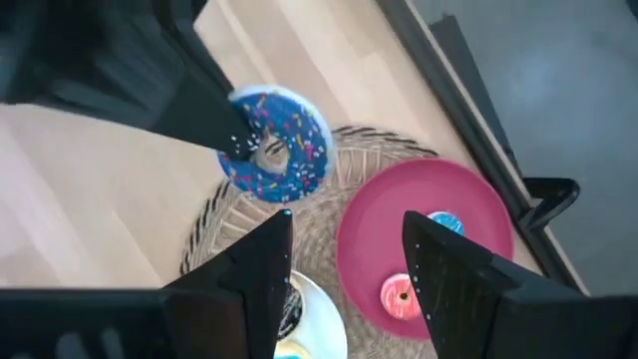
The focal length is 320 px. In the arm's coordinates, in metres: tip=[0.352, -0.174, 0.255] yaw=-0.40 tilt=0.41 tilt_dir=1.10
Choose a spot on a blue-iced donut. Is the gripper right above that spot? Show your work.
Blue-iced donut: at (274, 145)
Spot straight below the gripper: (320, 205)
Error right in the image ~ -0.028 m
Error up in the image ~ 0.033 m
Image right, in the arm's axes = (cos(yaw), sin(yaw)) = (cos(-0.40), sin(-0.40)) = (0.921, -0.389)
Image up, in the arm's axes = (-sin(yaw), cos(yaw)) = (0.389, 0.921)
Move = error right * image right + error up * image up = -0.028 * (0.921, -0.389) + 0.033 * (0.389, 0.921) = (-0.013, 0.041) m
Goal = tip + move = (0.352, -0.174) + (-0.013, 0.041) = (0.339, -0.133) m
Distance to move = sqrt((-0.013)**2 + 0.041**2) = 0.043 m
Lined up (within 0.02 m)? 0.043 >= 0.02, so no
